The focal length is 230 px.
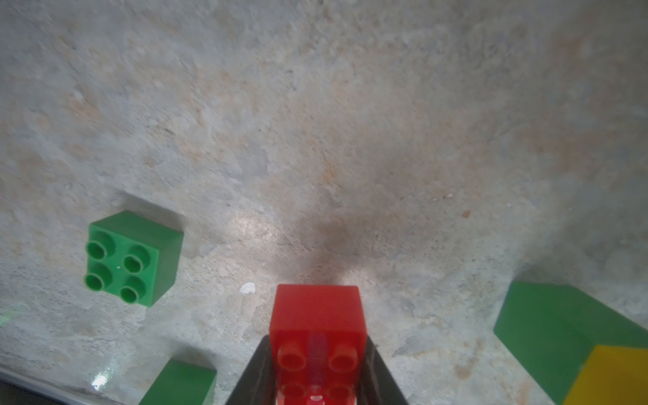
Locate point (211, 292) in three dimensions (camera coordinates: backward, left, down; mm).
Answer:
(-132, 60, 43)

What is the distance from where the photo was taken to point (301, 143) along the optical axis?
0.106 m

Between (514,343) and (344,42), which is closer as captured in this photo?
(344,42)

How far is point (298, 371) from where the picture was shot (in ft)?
0.264

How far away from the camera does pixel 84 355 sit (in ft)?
0.503

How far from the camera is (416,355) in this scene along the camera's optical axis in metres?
0.137

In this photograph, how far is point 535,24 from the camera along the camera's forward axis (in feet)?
0.289

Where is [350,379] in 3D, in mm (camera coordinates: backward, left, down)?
(-81, -13, 55)

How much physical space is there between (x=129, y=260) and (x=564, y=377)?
196 millimetres

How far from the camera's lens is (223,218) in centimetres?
11.9

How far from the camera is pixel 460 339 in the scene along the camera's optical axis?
0.434ft

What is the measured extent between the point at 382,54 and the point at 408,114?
0.084 ft

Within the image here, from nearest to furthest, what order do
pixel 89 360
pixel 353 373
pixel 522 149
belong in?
pixel 353 373
pixel 522 149
pixel 89 360

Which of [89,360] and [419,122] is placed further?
[89,360]

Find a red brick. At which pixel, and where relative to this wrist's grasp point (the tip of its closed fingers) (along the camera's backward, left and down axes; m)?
[318,325], offset (0.017, 0.000, -0.015)

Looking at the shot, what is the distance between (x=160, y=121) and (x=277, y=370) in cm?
11.2

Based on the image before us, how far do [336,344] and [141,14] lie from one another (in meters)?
0.144

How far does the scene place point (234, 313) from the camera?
136mm

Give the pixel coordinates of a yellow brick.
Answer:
(610, 379)
